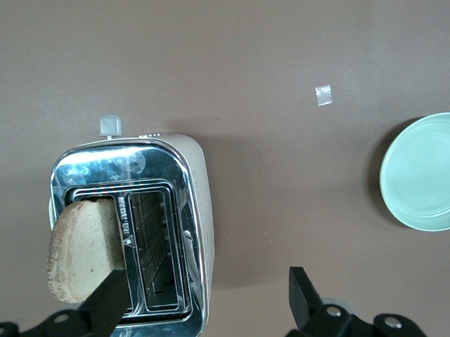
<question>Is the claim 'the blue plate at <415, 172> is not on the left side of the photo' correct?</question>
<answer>Yes</answer>
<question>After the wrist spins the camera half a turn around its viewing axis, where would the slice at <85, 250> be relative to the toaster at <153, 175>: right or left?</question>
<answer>Right</answer>
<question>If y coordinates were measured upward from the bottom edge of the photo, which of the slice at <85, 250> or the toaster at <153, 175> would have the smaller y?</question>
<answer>The slice</answer>
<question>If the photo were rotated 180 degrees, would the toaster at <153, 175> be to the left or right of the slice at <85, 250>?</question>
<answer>Left</answer>
